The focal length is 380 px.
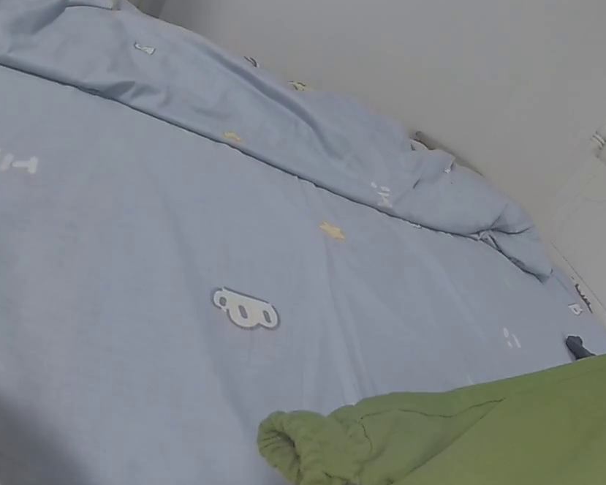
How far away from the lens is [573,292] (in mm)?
937

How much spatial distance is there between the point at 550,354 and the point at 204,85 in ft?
2.154

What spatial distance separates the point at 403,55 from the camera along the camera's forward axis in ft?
4.686

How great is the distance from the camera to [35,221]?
231mm

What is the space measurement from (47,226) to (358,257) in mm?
301

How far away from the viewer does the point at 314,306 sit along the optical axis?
1.023ft

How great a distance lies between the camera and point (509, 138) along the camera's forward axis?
1547 millimetres

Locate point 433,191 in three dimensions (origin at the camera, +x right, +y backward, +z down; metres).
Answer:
(0.232, -0.661, -0.096)

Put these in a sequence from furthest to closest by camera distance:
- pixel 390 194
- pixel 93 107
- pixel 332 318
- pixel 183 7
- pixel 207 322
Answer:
pixel 183 7 → pixel 390 194 → pixel 93 107 → pixel 332 318 → pixel 207 322

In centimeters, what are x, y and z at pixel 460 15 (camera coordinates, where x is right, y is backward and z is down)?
(60.5, -133.8, -91.8)

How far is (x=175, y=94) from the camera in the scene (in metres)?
0.467

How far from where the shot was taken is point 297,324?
0.284 metres

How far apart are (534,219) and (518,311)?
0.894m

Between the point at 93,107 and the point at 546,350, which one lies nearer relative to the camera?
the point at 93,107

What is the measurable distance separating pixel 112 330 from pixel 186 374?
50 mm

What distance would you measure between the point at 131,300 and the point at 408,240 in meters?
0.415

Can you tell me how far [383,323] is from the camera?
341 mm

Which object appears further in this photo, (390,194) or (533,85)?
(533,85)

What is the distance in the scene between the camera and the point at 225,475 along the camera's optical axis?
0.543 feet

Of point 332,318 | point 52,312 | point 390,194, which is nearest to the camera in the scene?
point 52,312

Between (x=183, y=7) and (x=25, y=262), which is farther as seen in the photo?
(x=183, y=7)

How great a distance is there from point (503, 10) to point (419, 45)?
39.3cm

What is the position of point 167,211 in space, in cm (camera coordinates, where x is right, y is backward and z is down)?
(-11.3, -31.2, -2.7)
